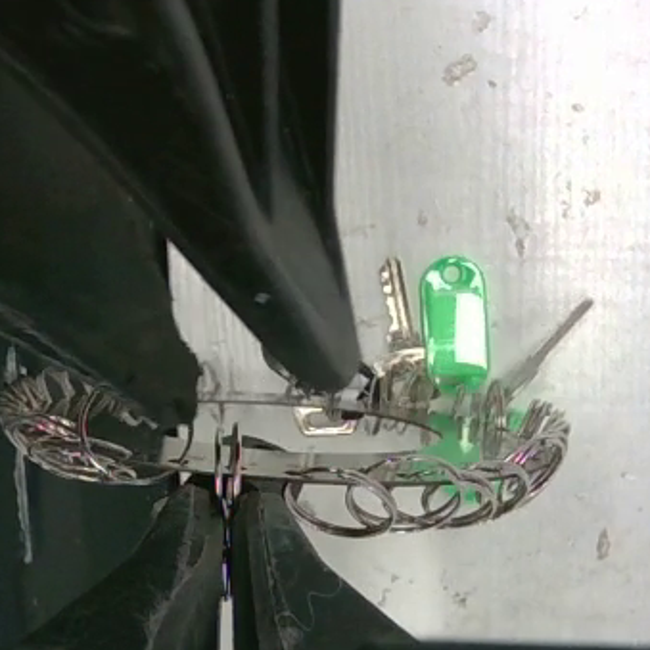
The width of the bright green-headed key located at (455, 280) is 2.2 centimetres.
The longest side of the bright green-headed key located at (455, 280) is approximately 4.5 centimetres.
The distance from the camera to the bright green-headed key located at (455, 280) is 29.3 centimetres.
